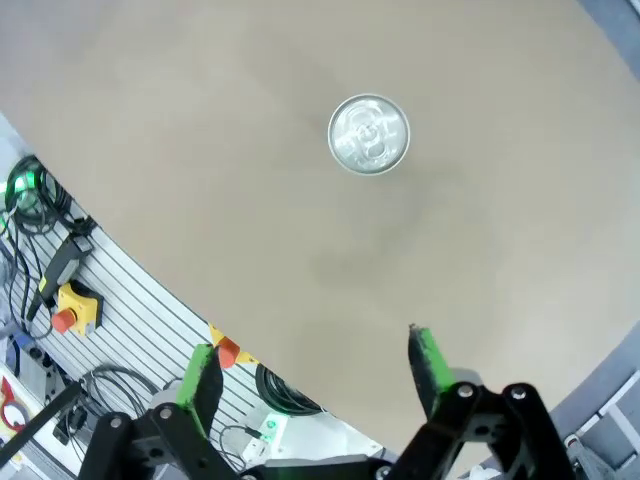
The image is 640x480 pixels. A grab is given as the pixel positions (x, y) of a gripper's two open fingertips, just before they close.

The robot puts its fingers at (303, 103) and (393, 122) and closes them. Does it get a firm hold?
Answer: No

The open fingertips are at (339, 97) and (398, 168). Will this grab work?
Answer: Yes

